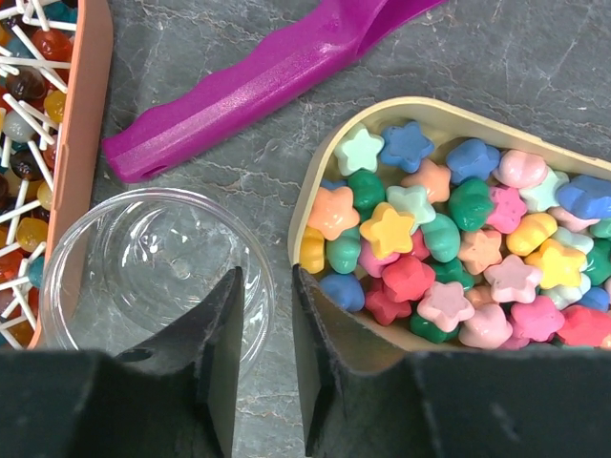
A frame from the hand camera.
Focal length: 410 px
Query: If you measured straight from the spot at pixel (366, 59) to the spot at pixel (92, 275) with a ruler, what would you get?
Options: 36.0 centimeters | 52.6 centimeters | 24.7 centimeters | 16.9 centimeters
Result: 16.9 centimeters
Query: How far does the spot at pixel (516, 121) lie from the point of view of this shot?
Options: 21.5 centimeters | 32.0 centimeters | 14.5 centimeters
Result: 21.5 centimeters
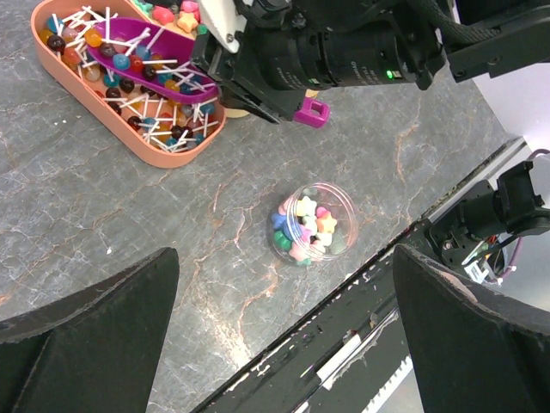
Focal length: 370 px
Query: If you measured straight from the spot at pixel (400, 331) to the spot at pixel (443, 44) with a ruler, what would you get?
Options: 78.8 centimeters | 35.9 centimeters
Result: 35.9 centimeters
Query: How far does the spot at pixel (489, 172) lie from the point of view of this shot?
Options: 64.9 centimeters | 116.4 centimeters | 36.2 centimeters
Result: 64.9 centimeters
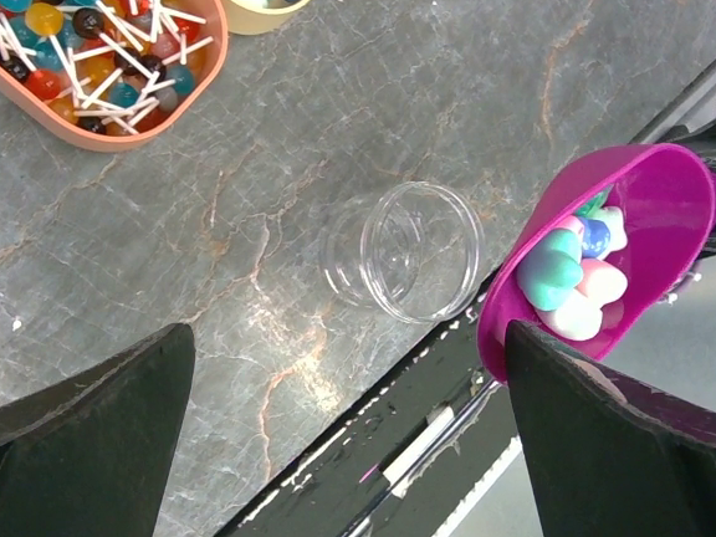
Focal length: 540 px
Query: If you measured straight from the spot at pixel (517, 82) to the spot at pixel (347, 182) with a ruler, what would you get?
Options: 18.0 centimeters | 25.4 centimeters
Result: 18.0 centimeters
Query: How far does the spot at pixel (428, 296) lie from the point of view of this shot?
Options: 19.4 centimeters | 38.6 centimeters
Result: 38.6 centimeters
